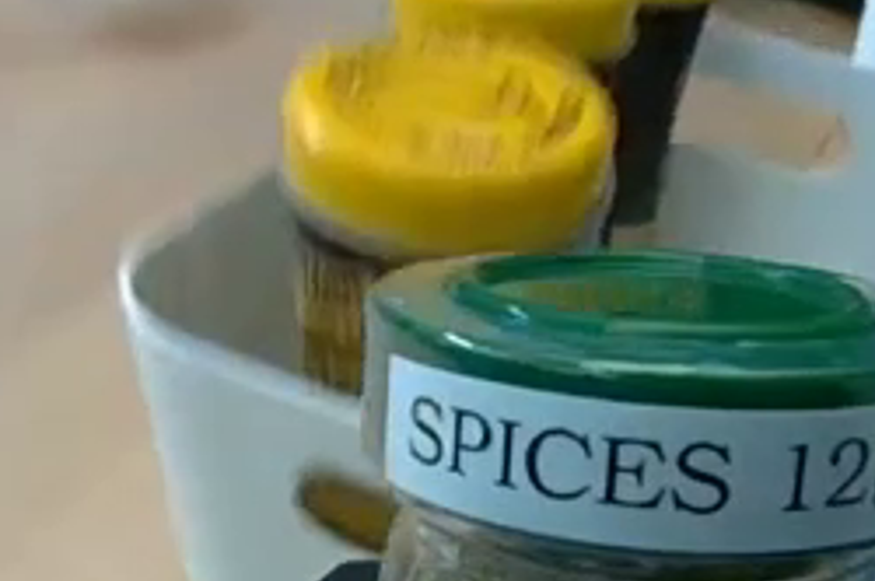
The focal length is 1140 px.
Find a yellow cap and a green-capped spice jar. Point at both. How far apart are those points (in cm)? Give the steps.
Yellow cap: at (446, 124), depth ≈ 16.0 cm
Green-capped spice jar: at (656, 414), depth ≈ 6.9 cm
Difference in the image plane ≈ 4.4 cm
Depth difference = 16.0 - 6.9 = 9.1 cm
Total distance = sqrt(difference in the image plane^2 + depth difference^2) = sqrt(4.4^2 + 9.1^2) = 10.1 cm
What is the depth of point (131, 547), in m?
0.243
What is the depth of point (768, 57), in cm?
29.3
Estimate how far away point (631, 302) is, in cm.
8.6
